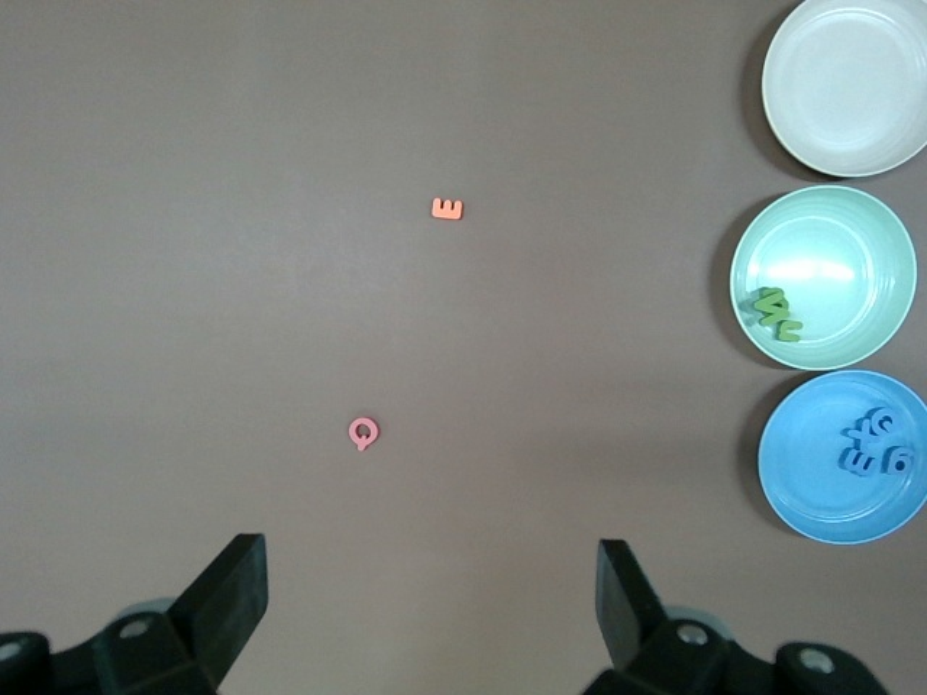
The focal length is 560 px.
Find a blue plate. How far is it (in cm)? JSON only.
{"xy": [813, 478], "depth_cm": 63.5}
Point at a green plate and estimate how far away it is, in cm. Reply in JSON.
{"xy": [839, 239], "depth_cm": 61.3}
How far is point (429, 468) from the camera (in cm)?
65.4
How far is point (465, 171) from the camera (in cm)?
62.3
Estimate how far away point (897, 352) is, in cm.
62.6
